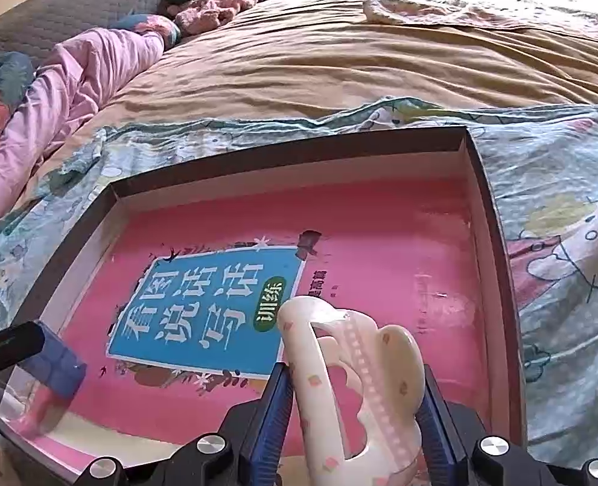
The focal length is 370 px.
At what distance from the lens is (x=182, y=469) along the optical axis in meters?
0.07

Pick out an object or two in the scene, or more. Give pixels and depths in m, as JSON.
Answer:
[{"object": "pink book", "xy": [414, 236], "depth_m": 0.200}, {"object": "tan cover", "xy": [414, 55], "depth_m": 0.432}, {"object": "box", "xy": [395, 258], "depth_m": 0.193}]

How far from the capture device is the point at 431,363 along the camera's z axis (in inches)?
5.65

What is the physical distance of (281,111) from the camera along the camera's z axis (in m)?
0.39

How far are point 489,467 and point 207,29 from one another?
151.8cm

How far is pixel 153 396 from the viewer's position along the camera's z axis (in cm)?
17.3

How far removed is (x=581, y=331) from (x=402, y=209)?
12.6 centimetres

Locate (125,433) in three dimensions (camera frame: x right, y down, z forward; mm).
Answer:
(-96, 96, 162)

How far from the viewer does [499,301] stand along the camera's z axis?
12.9 cm

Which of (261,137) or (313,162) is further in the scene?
(261,137)

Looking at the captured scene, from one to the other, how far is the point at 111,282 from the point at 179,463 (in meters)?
0.23

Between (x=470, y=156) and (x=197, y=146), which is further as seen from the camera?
(x=197, y=146)

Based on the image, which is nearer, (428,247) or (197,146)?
(428,247)

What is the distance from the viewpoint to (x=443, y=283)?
17.2cm

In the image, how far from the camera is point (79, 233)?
0.28 metres

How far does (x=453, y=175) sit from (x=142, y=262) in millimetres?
229

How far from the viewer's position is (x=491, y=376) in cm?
12.7

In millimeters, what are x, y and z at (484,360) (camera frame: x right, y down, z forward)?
(78, 49, 136)
